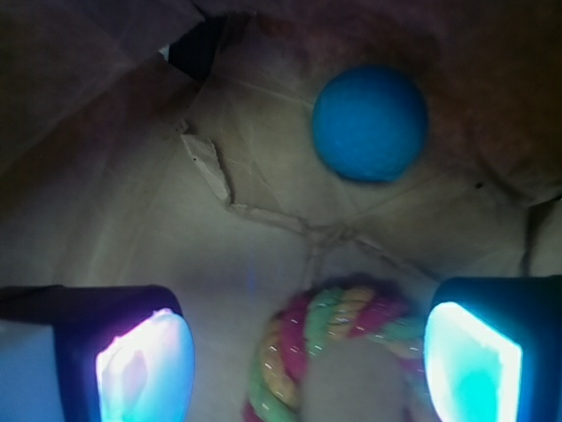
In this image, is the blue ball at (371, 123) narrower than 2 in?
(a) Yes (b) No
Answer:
(a) Yes
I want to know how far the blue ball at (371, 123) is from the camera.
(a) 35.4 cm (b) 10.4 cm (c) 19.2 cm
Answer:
(b) 10.4 cm
